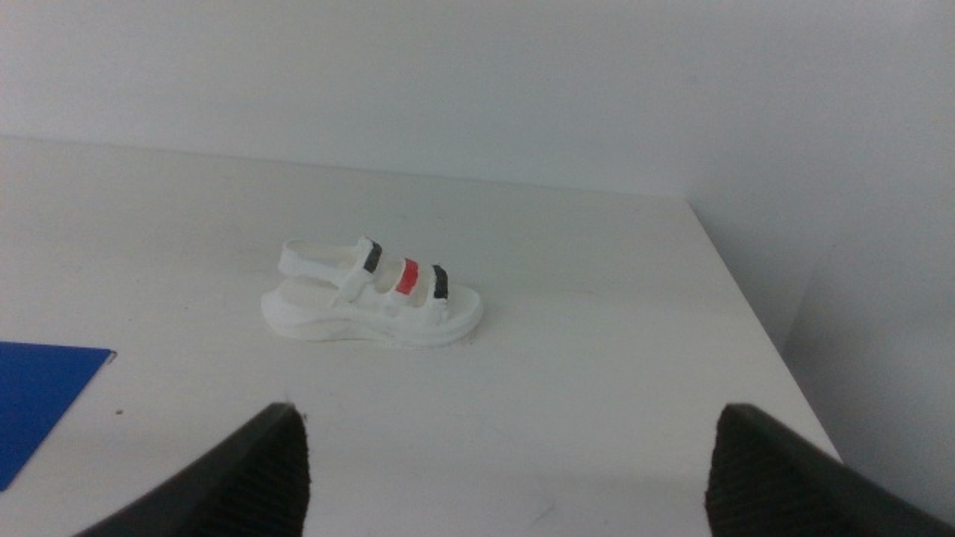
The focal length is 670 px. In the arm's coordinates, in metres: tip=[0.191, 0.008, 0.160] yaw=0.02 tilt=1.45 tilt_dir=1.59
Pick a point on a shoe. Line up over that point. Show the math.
Shoe: pixel (373, 293)
Going straight down, the gripper lands: below the picture
Offset right in the picture ≈ -0.064 m
Offset up in the picture ≈ 0.268 m
Picture right, in the arm's axes = (cos(yaw), sin(yaw)) = (cos(0.02), sin(0.02)) = (1.000, 0.020)
Picture up, in the arm's axes = (-sin(yaw), cos(yaw)) = (-0.020, 1.000)
Move = offset right · picture right + offset up · picture up = -0.064 · (1.000, 0.020) + 0.268 · (-0.020, 1.000) = (-0.069, 0.267) m
Goal = tip + move = (0.191, 0.008) + (-0.069, 0.267) = (0.122, 0.275) m
Length of the move = √((-0.069)² + 0.267²) = 0.276 m
Lined up already (within 0.02 m)? 0.276 ≥ 0.02, so no
